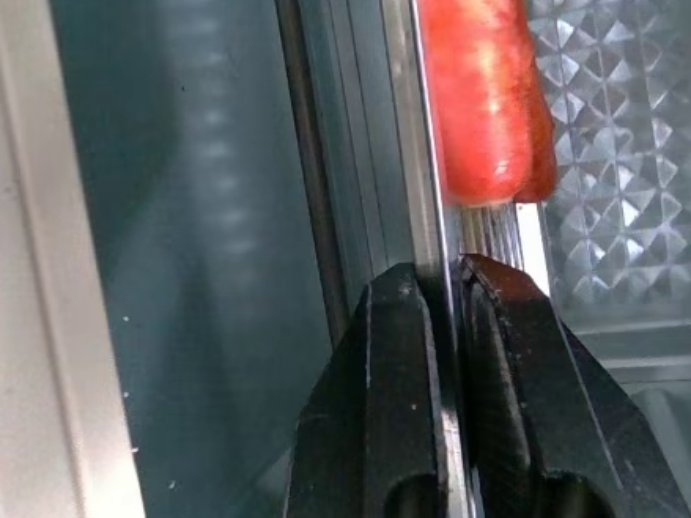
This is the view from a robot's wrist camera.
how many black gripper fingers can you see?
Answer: two of them
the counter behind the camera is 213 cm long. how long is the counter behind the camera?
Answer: it's 213 cm long.
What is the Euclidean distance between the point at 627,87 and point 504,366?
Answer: 218 millimetres
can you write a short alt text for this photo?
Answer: a dark two-fingered gripper closes around a thin metal edge next to some shiny reddish items.
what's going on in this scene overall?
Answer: a black gripper reaches in from the bottom with its two fingers on either side of a thin metal edge. to the right of that edge there's something red and glossy next to a silvery surface with a raised diamond pattern. the left side is a smooth grey-green surface with a pale metallic strip along the edge.
